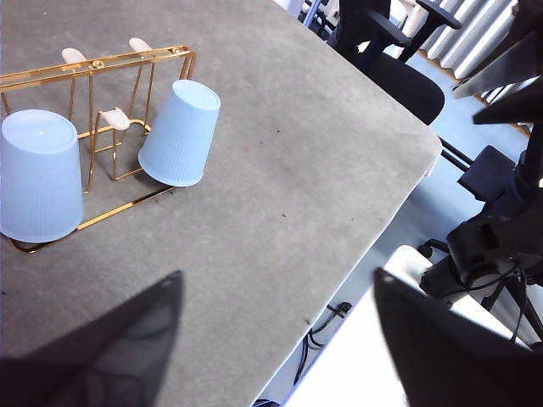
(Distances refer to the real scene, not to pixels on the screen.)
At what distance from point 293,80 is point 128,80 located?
33.5cm

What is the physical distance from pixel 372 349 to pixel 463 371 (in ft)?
1.469

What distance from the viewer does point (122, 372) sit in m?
0.091

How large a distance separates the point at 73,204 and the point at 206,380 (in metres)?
0.223

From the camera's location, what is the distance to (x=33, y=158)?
12.49 inches

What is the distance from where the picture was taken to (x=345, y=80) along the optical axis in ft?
2.900

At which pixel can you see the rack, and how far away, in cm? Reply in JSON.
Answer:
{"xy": [93, 64], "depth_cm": 36.3}

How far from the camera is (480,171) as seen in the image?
5.093 ft

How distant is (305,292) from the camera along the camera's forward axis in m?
0.507

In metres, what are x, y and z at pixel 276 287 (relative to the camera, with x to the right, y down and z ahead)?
(-0.002, 0.107, 0.495)

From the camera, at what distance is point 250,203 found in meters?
0.562

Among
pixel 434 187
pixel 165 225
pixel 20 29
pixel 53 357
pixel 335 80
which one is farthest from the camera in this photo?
pixel 434 187

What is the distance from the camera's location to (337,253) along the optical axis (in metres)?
0.569

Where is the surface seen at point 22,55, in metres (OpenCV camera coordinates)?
(-0.371, -0.216, 0.560)

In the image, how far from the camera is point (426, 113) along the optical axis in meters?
1.702

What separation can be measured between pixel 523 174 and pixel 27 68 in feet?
5.063

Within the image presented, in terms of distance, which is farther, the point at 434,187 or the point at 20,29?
the point at 434,187

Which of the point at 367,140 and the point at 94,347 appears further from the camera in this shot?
the point at 367,140

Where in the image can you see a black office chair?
(400,59)
